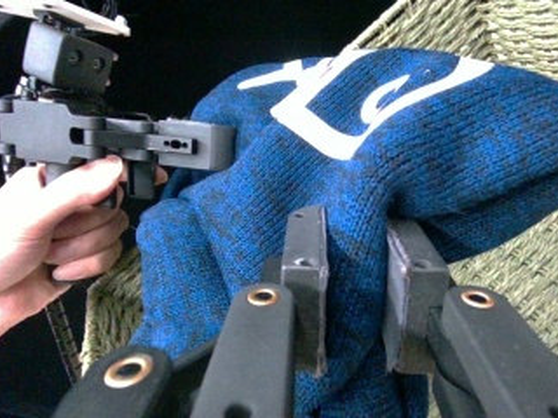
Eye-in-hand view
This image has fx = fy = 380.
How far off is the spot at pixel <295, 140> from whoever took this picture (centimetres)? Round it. 13 cm
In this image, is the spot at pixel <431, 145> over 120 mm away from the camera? no
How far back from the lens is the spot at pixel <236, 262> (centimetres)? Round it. 12 cm
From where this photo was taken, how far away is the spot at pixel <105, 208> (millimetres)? 222 mm
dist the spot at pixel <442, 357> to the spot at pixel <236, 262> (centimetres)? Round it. 7 cm
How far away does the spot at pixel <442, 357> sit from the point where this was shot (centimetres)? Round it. 7 cm
